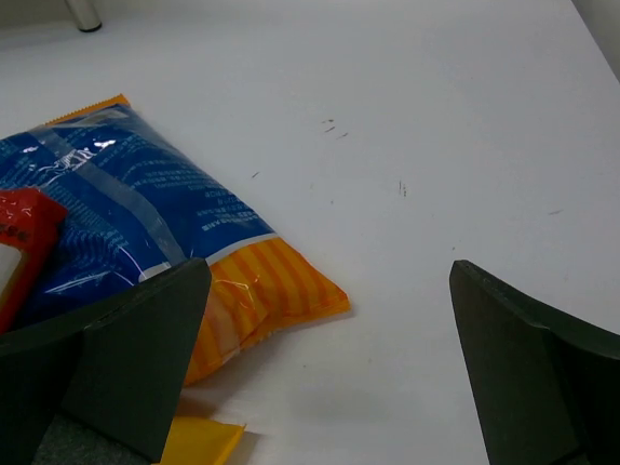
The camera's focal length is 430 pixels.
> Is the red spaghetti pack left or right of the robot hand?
left
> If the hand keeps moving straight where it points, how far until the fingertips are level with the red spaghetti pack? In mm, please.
51
